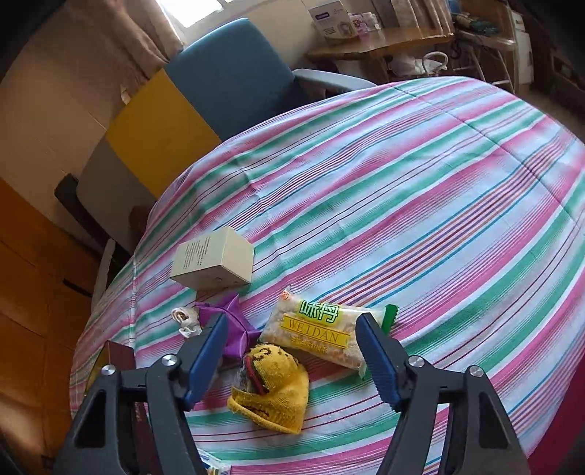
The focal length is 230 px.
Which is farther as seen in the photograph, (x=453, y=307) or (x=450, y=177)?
(x=450, y=177)

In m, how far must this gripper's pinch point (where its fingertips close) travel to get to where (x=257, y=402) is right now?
0.08

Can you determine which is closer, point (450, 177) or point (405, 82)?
point (450, 177)

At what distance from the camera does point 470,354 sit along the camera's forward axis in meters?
0.12

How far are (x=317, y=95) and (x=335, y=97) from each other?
0.47 meters

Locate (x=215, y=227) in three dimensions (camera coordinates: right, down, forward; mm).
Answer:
(-122, -45, 351)

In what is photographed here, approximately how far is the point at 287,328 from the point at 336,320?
4.4cm

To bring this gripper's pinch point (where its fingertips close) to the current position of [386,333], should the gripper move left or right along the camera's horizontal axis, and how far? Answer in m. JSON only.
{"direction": "right", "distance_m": 0.073}

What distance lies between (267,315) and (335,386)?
102 mm

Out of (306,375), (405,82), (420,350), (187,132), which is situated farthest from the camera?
(187,132)

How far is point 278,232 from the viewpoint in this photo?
27.9 cm

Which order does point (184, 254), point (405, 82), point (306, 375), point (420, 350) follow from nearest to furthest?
point (420, 350) < point (306, 375) < point (184, 254) < point (405, 82)

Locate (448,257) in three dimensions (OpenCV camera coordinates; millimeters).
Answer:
(140, 2, 165)

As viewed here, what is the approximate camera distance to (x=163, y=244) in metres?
0.41

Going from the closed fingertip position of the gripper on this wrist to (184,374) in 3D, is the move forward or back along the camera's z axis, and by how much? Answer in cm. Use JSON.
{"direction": "back", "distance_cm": 6.2}

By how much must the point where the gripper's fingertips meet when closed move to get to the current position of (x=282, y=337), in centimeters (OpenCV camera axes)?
(-0.9, 3.4, 5.5)

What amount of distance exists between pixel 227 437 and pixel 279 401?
10.6 cm

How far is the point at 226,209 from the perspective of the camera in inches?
13.91

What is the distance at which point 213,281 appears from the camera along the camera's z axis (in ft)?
0.86

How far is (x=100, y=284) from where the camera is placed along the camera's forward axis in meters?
0.73

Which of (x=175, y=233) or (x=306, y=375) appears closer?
(x=306, y=375)

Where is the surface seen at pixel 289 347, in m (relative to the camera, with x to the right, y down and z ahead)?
(-0.001, 0.079, 0.182)

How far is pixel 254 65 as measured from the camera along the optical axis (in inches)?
23.67

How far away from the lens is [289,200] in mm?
296

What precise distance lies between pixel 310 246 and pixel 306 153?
17.2 centimetres

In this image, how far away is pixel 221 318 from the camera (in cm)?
10.9

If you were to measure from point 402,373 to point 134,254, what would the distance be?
0.57m
